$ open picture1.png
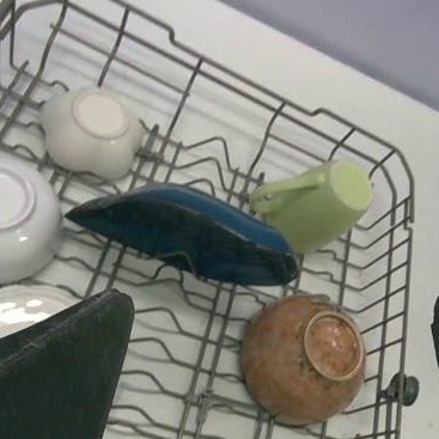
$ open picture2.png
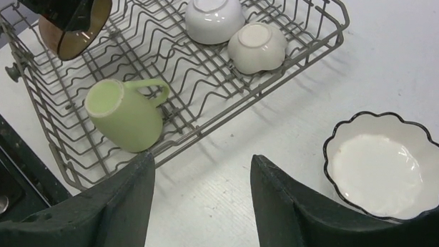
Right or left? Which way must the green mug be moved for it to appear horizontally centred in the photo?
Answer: Right.
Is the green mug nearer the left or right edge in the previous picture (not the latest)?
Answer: Right.
